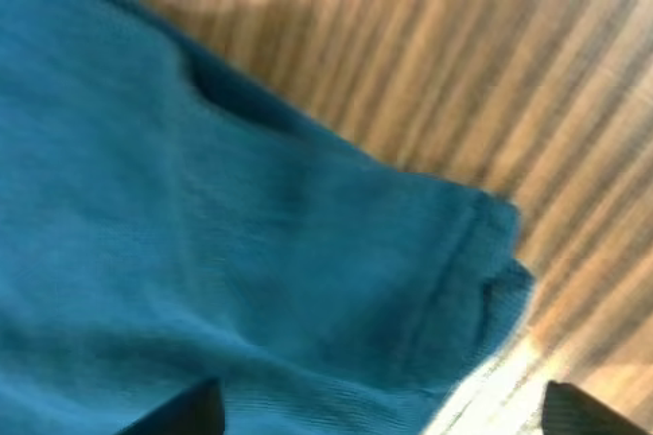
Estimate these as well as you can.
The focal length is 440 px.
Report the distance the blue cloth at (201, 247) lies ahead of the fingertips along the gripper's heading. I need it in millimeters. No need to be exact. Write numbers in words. twenty-four millimetres
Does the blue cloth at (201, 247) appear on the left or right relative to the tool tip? left
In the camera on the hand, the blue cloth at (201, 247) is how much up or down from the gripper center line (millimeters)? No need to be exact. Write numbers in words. twenty-five millimetres up
